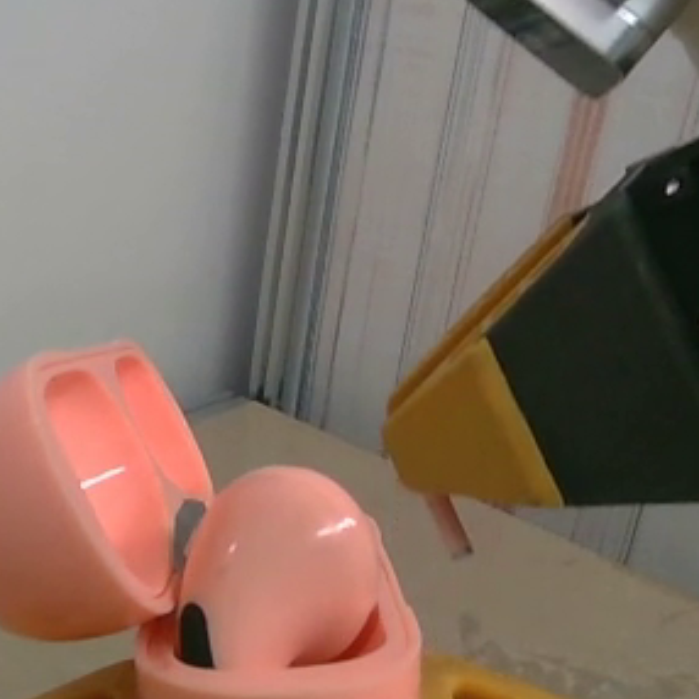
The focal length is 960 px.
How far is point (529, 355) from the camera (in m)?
0.180
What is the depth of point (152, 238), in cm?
87.2
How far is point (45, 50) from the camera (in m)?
0.714
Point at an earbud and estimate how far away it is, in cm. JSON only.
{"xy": [284, 570], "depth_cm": 6.7}
